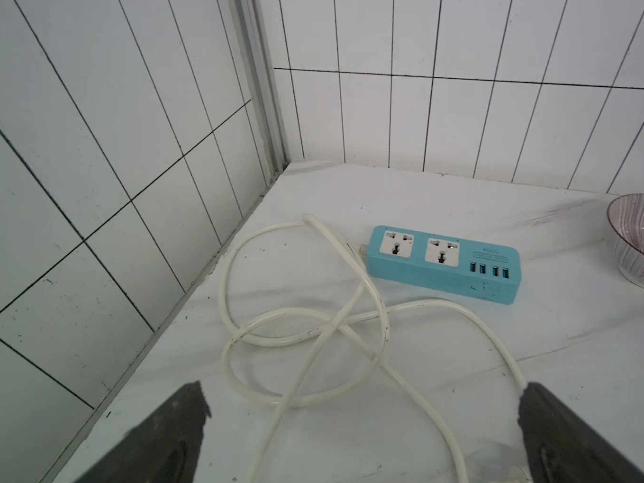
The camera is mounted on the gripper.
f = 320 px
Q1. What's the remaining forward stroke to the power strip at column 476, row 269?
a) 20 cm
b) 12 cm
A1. a

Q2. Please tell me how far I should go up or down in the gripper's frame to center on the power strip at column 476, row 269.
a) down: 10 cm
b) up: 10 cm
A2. a

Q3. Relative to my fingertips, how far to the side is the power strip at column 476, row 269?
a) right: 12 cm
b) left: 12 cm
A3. a

